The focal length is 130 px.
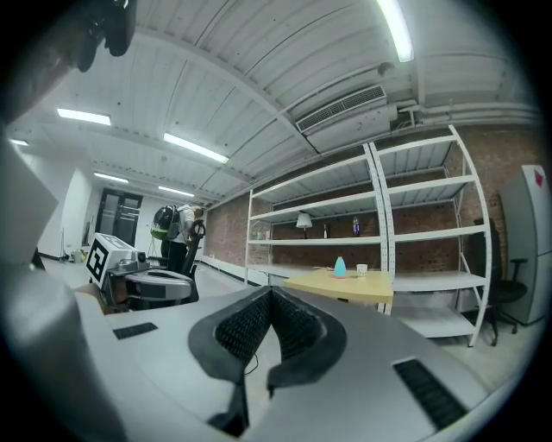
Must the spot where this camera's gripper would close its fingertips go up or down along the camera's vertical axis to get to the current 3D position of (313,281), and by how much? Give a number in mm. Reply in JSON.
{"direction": "down", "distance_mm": 321}

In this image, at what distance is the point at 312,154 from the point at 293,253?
6.052 feet

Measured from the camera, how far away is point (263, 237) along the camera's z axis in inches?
86.15

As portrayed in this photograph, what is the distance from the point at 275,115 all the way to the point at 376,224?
2032mm

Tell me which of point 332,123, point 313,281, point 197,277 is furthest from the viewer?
point 197,277

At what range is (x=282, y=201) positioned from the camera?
267.3 cm

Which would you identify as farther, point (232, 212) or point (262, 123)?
point (232, 212)

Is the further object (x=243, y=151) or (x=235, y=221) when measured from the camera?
(x=235, y=221)

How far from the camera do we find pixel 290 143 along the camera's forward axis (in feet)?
7.593

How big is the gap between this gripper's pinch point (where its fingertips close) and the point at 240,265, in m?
3.546

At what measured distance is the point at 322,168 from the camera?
1.461 m

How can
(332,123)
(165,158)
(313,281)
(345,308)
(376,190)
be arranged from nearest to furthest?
(345,308)
(313,281)
(376,190)
(332,123)
(165,158)

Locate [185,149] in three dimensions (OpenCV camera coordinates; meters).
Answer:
(-1.911, -1.570, 2.325)

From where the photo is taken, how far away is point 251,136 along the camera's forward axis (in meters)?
2.138

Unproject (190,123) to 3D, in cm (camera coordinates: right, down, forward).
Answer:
(-142.2, -168.9, 171.7)

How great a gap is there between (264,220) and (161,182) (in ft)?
12.297

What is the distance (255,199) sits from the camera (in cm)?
338.9

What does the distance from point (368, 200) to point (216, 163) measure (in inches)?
123.64

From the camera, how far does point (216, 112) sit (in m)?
1.591

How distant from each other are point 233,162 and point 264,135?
1.158 meters

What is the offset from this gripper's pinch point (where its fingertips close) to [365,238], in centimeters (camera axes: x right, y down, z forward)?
(84.0, 10.0, 92.2)

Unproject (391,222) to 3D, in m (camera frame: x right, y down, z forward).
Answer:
(1.020, 0.005, 0.898)

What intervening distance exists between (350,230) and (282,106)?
207.5 centimetres

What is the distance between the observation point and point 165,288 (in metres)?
0.139

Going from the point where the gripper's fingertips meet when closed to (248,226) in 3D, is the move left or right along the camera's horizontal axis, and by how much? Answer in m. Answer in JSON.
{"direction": "left", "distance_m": 0.415}

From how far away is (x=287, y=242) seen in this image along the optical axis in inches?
64.58

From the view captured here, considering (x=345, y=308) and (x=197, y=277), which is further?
(x=197, y=277)
